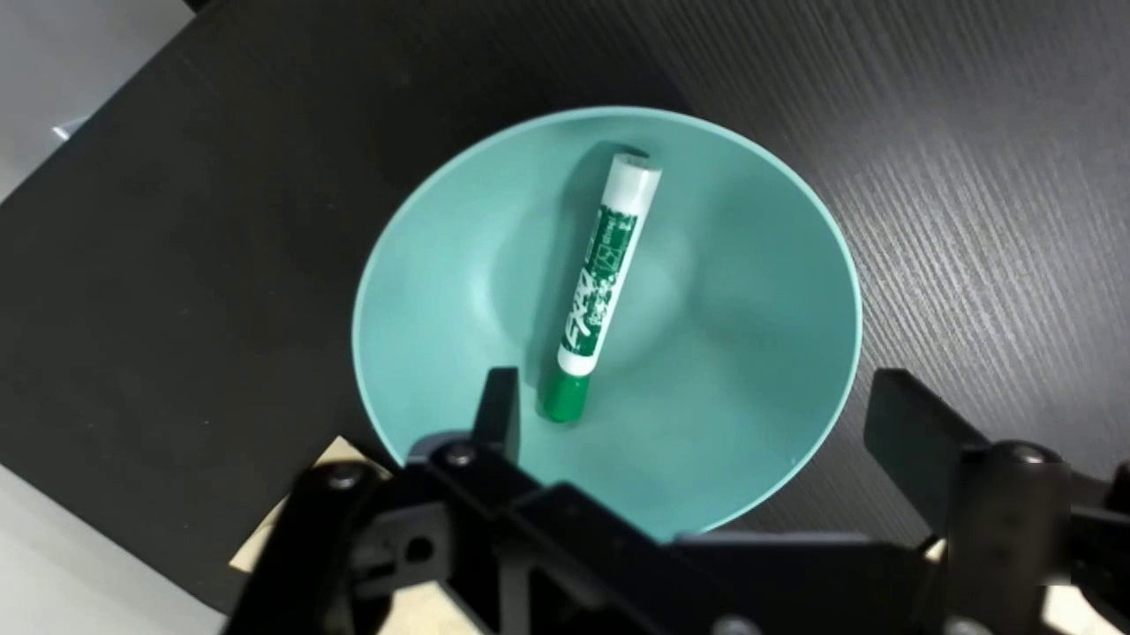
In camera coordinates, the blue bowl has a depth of 10 inches.
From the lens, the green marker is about 9 inches away.
